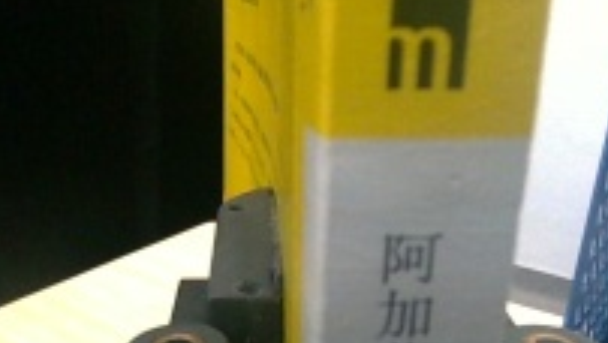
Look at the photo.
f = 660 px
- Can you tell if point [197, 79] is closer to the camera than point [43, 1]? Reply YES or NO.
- NO
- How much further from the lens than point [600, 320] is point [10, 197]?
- 0.94 m
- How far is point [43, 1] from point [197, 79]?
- 0.48 m
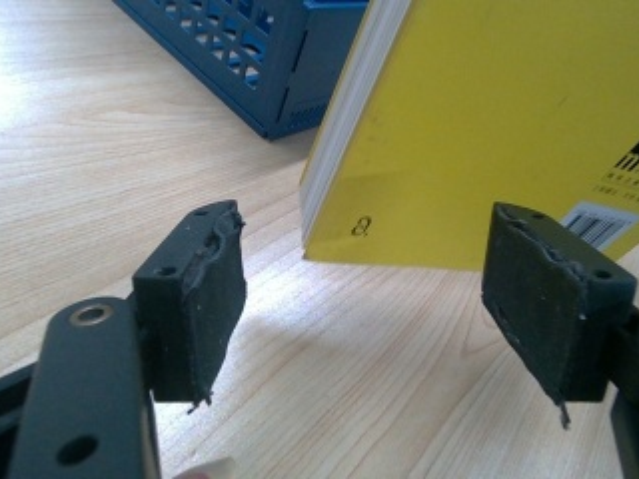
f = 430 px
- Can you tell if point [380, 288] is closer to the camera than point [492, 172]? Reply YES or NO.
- NO
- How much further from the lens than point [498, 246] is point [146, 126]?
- 0.15 m
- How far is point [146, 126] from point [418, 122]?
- 0.18 m
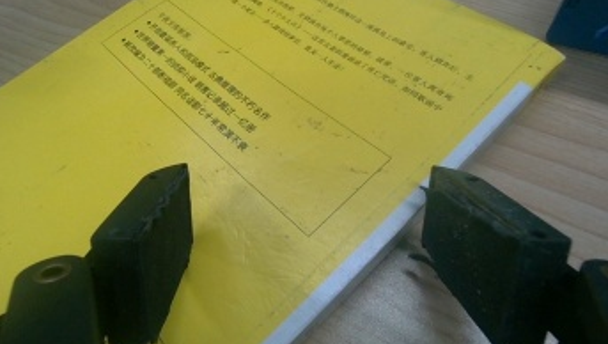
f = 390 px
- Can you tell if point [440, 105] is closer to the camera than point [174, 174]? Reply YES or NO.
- NO
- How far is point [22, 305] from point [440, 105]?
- 0.12 m
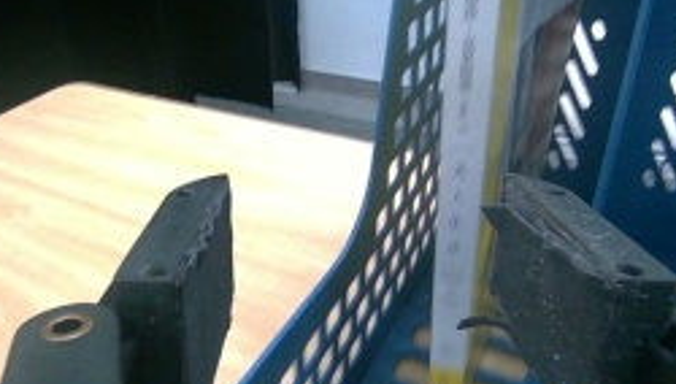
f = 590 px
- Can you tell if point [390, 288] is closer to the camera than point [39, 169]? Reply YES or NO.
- YES
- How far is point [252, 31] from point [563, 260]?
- 1.55 m
